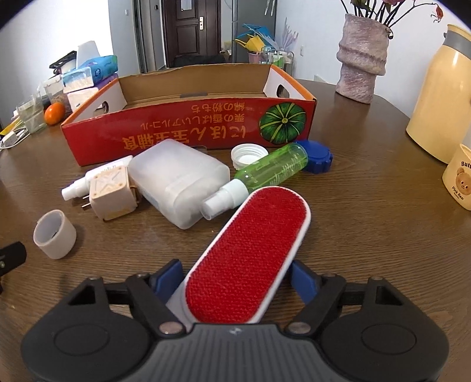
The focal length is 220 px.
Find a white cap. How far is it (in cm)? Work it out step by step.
Position in the image: (231, 195)
Edge pixels: (201, 214), (245, 186)
Span in pixels = √((245 − 201)² + (214 − 186)²) = 52 px
True span ≈ 4.4 cm
Distance = focal length × true span / span in pixels = 220 × 4.4 / 52 = 18.6 cm
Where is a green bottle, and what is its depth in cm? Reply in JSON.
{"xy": [280, 164], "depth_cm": 20.1}
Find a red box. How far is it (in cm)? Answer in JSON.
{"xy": [226, 105], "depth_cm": 22.1}
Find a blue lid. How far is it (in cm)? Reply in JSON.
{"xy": [319, 157], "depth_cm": 23.7}
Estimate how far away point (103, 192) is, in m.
0.174
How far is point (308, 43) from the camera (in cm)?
125.5
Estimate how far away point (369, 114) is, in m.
0.404
